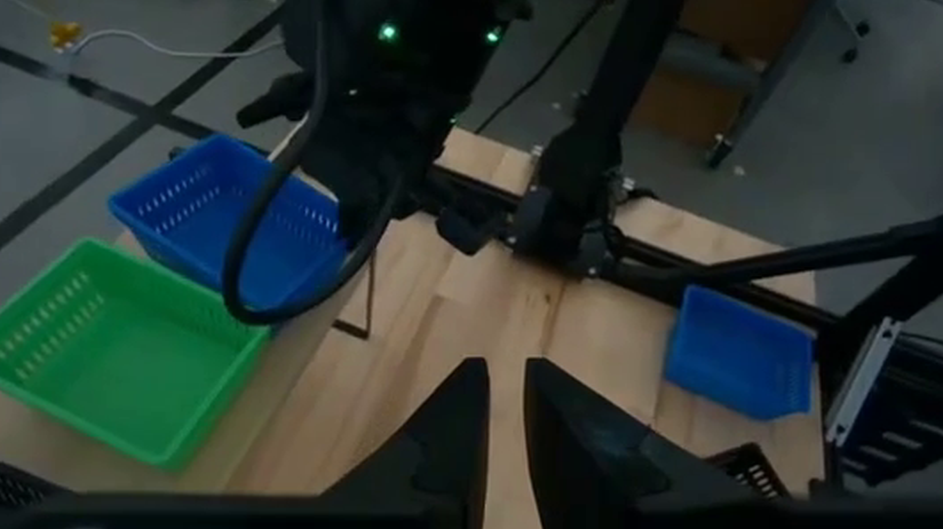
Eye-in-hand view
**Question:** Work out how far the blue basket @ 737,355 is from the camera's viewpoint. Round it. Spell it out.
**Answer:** Seventy centimetres

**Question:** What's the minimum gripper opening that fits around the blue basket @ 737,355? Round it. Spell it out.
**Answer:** Sixteen centimetres

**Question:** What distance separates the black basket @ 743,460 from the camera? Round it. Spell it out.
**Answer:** Fifty-seven centimetres

